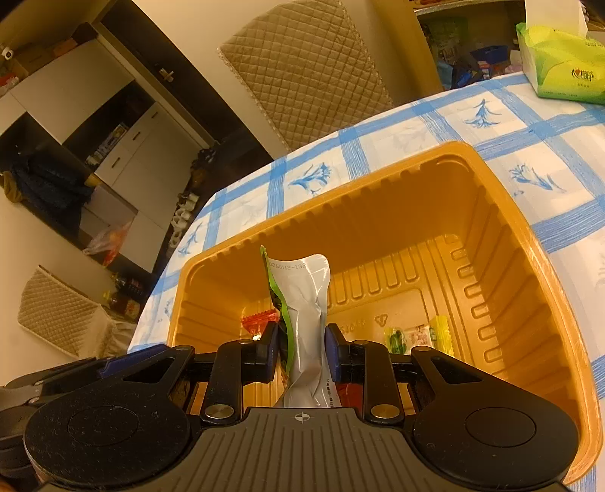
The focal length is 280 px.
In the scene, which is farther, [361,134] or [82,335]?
[82,335]

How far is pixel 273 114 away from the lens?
889 mm

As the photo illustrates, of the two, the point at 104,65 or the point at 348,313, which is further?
the point at 104,65

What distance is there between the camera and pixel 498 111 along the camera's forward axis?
0.786 feet

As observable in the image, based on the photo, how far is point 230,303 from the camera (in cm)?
27.7

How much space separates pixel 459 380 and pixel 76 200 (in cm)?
231.1

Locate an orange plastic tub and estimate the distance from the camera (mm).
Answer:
(545, 265), 100 mm

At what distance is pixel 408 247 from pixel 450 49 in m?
1.061

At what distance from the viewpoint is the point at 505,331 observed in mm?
140

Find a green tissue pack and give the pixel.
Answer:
[560,64]

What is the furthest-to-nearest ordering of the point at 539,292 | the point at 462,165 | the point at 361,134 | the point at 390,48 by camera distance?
the point at 390,48 → the point at 361,134 → the point at 462,165 → the point at 539,292

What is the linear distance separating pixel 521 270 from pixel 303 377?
123mm

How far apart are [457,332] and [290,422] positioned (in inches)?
6.19

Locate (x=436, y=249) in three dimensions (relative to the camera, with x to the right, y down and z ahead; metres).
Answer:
(0.106, -0.010, 0.206)

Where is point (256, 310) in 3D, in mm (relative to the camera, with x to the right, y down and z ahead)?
(-45, 48, 273)

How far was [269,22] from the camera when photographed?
647 mm

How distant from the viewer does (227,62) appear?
73.4 centimetres

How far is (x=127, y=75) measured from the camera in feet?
6.295

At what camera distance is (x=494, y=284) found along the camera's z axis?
5.99 inches
